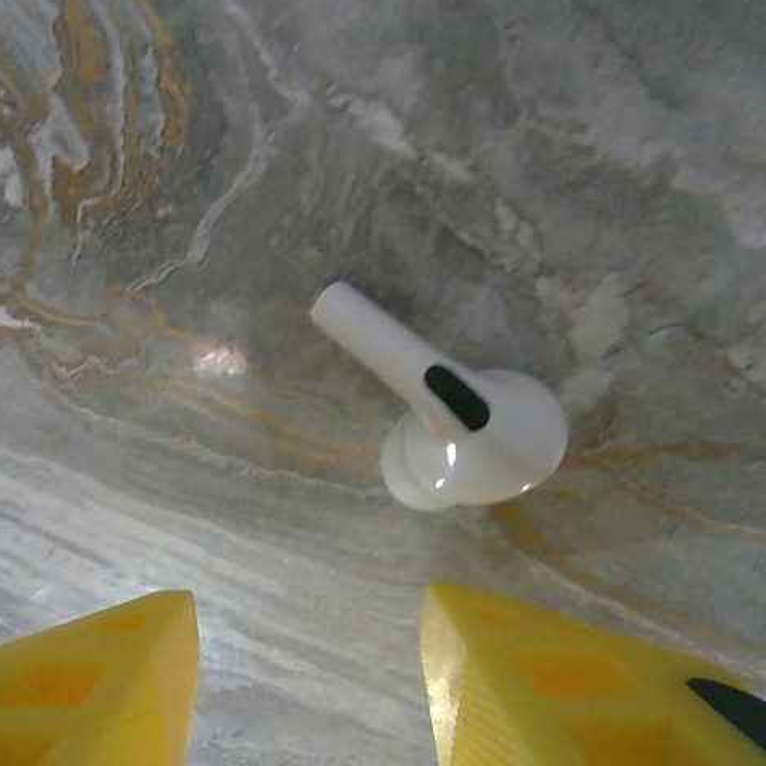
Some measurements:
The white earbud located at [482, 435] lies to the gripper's right.
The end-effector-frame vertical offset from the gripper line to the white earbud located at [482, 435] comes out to 3.1 cm up.
